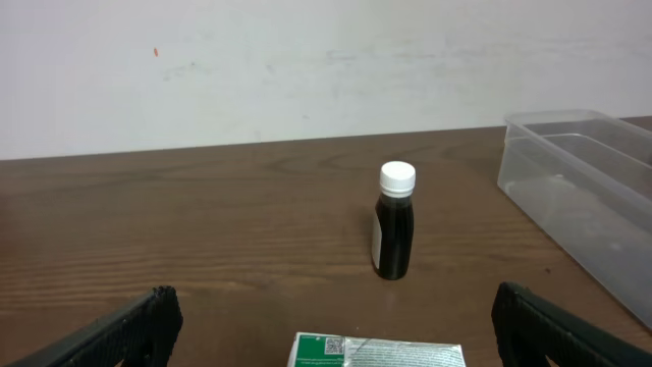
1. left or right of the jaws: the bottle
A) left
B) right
B)
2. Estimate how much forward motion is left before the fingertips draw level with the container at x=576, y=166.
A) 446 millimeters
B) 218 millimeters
B)
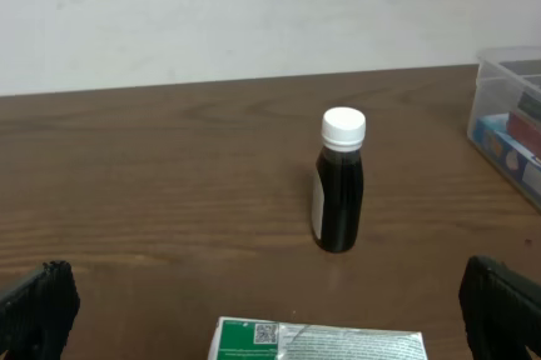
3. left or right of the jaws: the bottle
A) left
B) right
B)
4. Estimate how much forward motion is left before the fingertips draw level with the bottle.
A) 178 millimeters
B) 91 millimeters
A)
